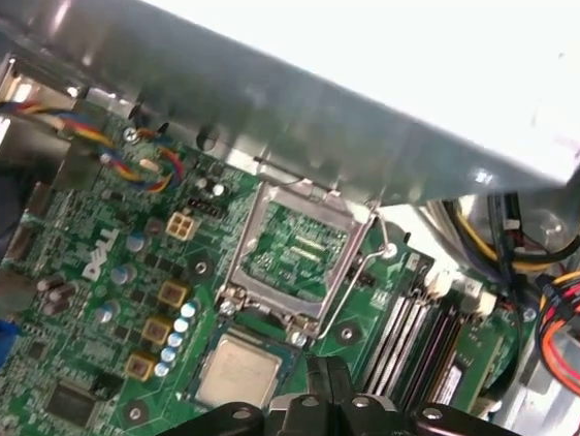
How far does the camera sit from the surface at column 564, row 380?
Its depth is about 16.2 cm.
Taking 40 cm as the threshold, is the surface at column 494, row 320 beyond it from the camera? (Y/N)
N.
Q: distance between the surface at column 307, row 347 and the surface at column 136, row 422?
That's roughly 8.8 cm.
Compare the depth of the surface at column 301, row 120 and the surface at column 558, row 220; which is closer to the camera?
The surface at column 301, row 120 is closer to the camera.
